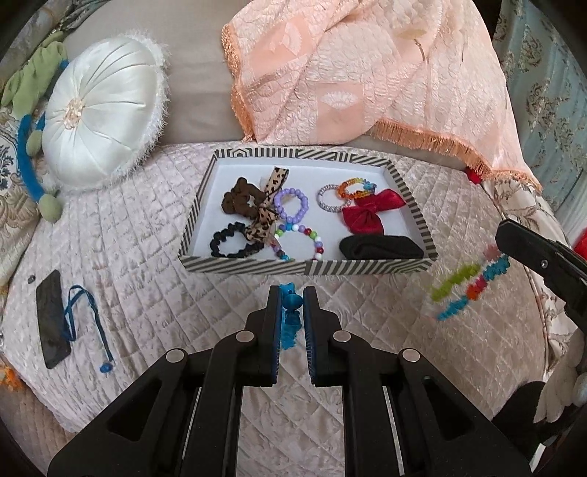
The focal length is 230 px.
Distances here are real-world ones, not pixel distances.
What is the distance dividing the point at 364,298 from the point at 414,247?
3.74 inches

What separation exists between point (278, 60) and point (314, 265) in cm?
38.2

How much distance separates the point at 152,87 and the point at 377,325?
0.552 meters

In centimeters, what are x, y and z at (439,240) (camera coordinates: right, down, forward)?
(25.1, 0.0, 32.2)

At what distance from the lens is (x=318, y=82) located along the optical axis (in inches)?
14.83

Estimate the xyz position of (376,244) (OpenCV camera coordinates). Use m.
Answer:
(0.101, 0.005, 0.254)

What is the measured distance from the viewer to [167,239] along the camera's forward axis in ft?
0.963

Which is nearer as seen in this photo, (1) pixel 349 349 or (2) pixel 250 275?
(1) pixel 349 349

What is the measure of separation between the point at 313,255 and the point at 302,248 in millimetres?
17

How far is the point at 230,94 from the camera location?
0.410 m

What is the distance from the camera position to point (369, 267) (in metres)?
0.259

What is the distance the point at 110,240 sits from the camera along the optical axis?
0.279 metres

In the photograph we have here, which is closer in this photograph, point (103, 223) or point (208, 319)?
point (208, 319)

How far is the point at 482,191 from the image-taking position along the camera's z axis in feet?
1.552

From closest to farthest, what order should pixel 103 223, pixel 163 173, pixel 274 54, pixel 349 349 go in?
pixel 349 349, pixel 103 223, pixel 274 54, pixel 163 173

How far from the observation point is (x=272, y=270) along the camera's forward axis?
25.6 centimetres

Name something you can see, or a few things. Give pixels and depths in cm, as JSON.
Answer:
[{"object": "tray", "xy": [305, 267], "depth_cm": 25.2}]

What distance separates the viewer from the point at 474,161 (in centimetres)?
45.7
